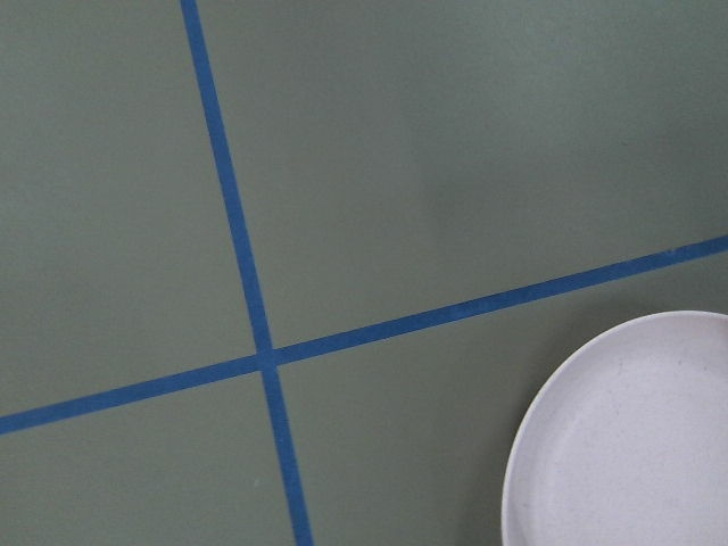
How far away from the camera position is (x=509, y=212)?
1.110ft

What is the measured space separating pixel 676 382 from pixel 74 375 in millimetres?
362

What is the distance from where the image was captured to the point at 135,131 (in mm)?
328

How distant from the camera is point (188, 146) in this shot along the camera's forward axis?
0.33m

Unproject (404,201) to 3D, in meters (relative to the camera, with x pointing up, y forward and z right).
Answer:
(0.047, 0.334, 0.025)

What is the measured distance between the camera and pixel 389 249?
33.0 cm

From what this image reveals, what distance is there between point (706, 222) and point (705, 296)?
0.05 m

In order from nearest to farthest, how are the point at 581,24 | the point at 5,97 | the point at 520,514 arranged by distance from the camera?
the point at 520,514, the point at 5,97, the point at 581,24

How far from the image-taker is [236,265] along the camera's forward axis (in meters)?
0.32

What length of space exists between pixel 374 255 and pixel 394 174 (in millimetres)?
54

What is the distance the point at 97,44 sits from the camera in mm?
334

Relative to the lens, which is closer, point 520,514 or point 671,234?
point 520,514

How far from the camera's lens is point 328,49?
0.34 m

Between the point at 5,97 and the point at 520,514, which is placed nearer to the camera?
the point at 520,514

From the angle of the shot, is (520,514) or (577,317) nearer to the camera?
(520,514)

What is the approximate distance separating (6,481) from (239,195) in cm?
21.1

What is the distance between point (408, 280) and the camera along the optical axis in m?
0.33

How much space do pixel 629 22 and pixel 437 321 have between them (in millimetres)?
246

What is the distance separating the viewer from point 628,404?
0.32 m

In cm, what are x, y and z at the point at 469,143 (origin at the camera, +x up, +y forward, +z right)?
(8.6, 34.2, 6.8)

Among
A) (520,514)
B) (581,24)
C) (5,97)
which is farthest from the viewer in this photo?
(581,24)

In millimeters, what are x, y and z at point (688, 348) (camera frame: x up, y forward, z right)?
(-44, 320, 197)

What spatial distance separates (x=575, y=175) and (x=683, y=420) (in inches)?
6.56
